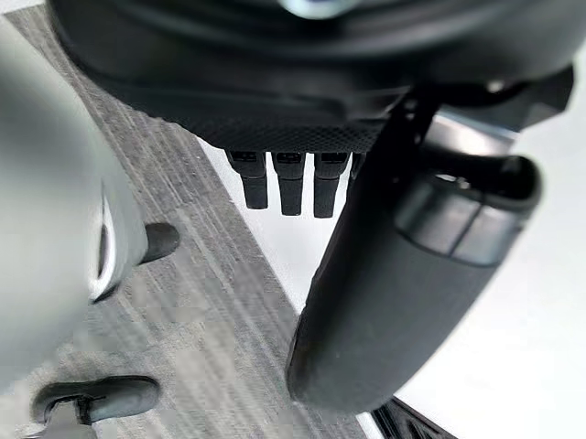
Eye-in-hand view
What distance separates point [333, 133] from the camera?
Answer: 7.1 centimetres
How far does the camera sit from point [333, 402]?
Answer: 6.3 centimetres
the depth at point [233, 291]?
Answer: 58.9 centimetres
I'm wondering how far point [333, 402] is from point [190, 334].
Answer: 56.9 centimetres
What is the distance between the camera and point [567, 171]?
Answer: 10.8 centimetres
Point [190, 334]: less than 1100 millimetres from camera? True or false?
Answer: true
